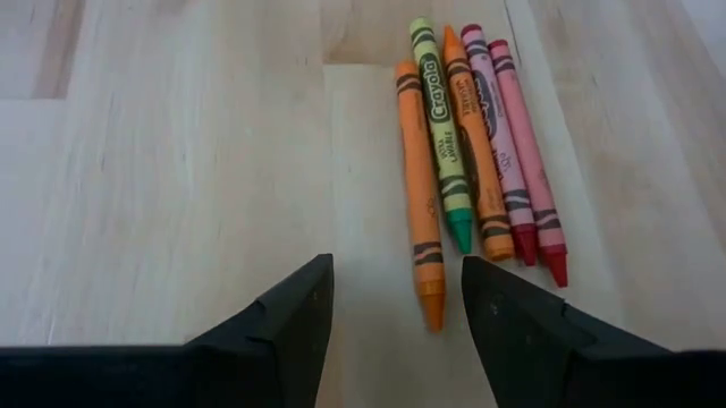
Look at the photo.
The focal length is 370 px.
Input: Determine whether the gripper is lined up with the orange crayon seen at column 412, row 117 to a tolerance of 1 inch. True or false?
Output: false
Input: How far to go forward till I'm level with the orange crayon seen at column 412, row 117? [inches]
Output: roughly 1.2 inches
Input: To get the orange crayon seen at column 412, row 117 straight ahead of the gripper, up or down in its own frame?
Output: up
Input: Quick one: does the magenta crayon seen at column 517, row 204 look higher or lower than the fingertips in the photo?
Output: higher
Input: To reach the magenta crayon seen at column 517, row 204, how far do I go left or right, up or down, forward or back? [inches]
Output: right by 1.5 inches / up by 0.6 inches / forward by 0.5 inches
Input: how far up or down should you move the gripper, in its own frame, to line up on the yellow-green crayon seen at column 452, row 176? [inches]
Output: up by 1.0 inches
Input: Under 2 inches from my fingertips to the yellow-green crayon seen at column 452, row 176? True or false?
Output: true
